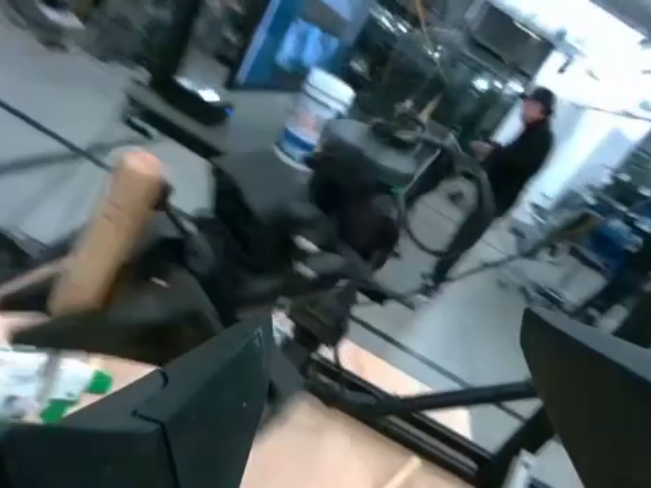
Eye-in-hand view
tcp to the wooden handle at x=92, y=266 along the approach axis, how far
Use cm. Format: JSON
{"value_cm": 9.4}
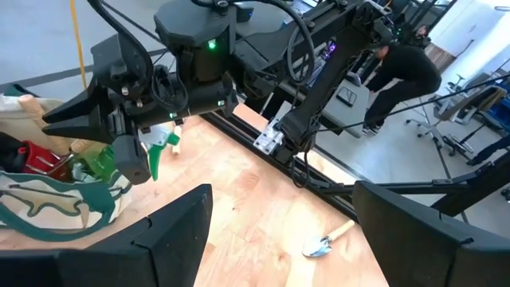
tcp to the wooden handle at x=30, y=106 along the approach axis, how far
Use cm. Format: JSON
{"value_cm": 21.4}
